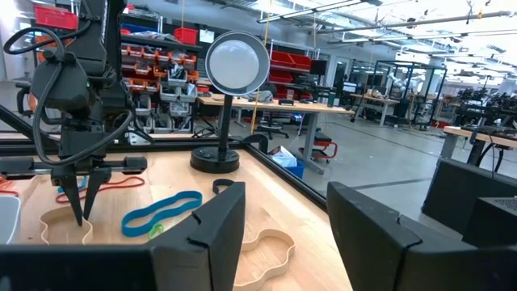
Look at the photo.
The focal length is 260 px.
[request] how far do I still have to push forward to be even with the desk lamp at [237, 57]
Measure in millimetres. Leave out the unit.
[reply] 427
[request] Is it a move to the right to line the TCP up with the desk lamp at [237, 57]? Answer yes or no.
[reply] no
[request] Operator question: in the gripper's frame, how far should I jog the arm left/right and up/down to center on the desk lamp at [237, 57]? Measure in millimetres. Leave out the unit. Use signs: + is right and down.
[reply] [-53, -38]
